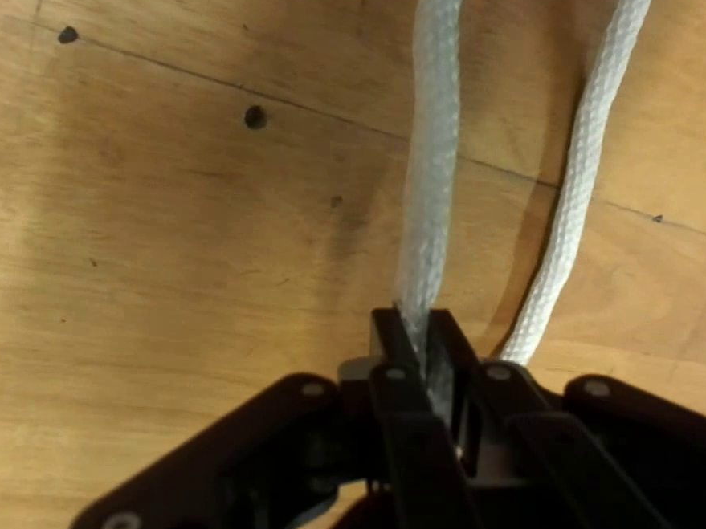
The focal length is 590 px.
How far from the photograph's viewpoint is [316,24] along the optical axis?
8.80 inches

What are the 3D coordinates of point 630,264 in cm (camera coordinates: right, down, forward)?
(14.8, 0.0, 33.0)

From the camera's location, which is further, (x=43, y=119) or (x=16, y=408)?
(x=16, y=408)

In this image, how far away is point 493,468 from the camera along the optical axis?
11.4 centimetres

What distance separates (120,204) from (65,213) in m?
0.02

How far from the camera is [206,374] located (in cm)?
25.7

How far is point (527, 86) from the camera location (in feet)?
0.88

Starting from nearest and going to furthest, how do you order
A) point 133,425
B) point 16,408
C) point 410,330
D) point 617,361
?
point 410,330 → point 16,408 → point 133,425 → point 617,361

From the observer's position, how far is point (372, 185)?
256 mm

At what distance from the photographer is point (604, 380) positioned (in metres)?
0.13

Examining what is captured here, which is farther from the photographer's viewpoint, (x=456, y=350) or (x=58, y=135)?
(x=58, y=135)

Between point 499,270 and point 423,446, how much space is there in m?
0.21

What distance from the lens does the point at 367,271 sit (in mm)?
270

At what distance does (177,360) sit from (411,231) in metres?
0.13

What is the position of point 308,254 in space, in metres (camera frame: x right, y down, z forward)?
(-0.020, -0.005, 0.256)

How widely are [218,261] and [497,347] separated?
15.7 centimetres

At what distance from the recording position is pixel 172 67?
0.21 meters

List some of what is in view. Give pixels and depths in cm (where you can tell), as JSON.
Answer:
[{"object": "white cord", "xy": [430, 168]}, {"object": "table", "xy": [153, 426], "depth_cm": 25.6}]
